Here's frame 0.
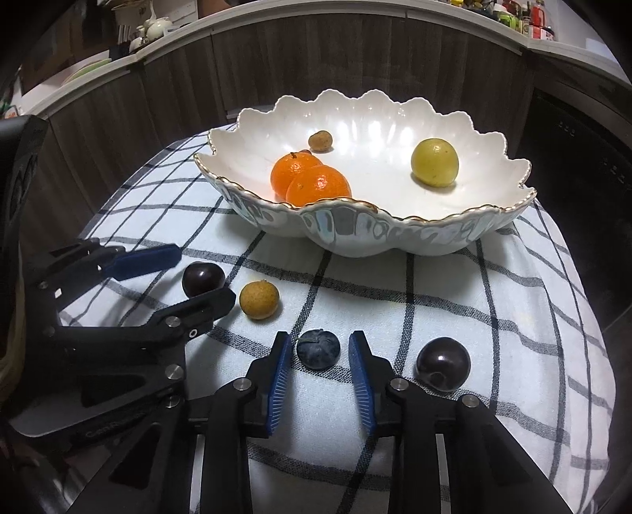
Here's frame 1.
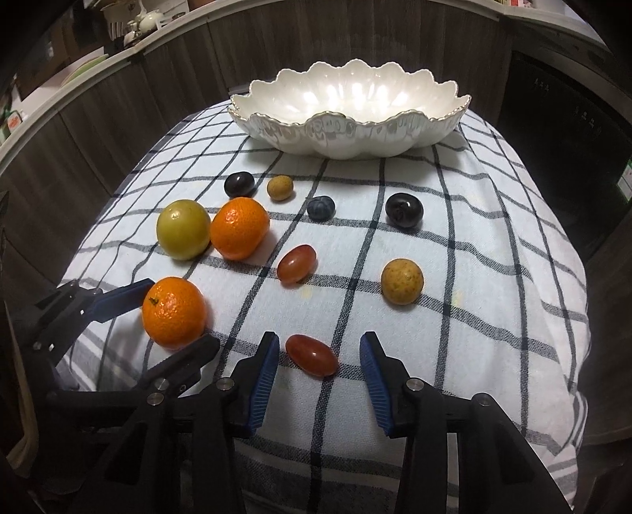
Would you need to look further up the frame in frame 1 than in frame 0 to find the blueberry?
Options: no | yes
yes
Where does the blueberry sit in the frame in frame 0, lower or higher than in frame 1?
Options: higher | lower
lower
